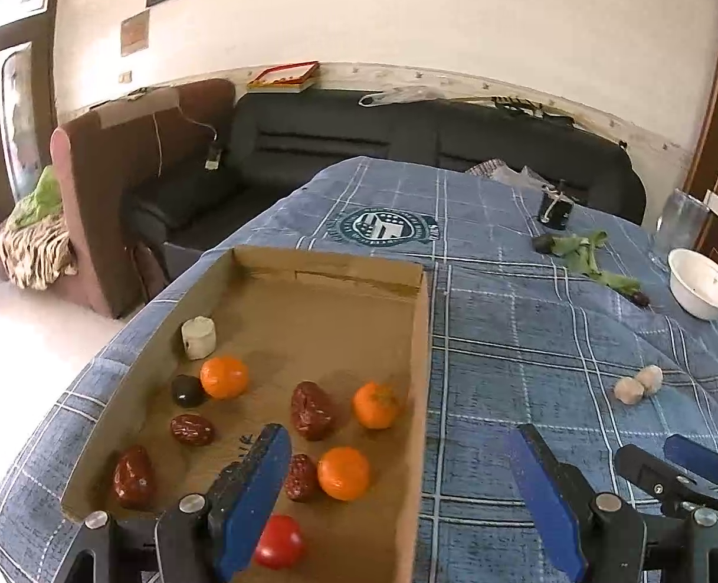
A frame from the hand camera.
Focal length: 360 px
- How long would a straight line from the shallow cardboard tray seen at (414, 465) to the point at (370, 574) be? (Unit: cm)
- 7.0 cm.
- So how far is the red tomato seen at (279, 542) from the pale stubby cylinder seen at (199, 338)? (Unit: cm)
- 17.6 cm.
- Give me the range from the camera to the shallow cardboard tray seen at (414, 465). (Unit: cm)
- 18.9 cm.
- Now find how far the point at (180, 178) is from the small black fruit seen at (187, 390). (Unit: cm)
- 140.6 cm.
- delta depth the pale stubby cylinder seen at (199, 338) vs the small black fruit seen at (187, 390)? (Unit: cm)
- 3.9 cm.
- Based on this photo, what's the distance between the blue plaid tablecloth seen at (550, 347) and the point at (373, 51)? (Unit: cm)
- 159.3 cm.
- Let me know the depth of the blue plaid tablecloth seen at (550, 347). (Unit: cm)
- 31.4 cm.
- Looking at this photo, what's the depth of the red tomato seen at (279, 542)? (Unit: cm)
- 14.7 cm.
